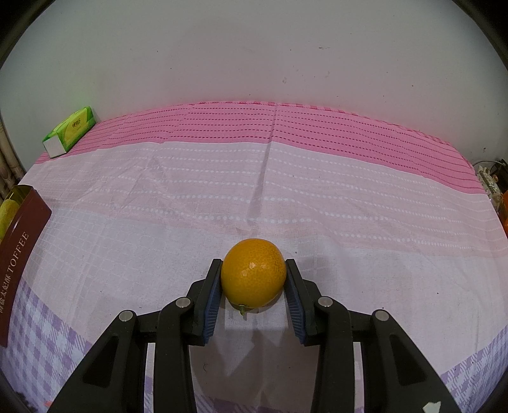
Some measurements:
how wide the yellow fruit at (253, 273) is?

Roughly 3.4 cm

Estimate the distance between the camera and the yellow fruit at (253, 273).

Roughly 9.2 cm

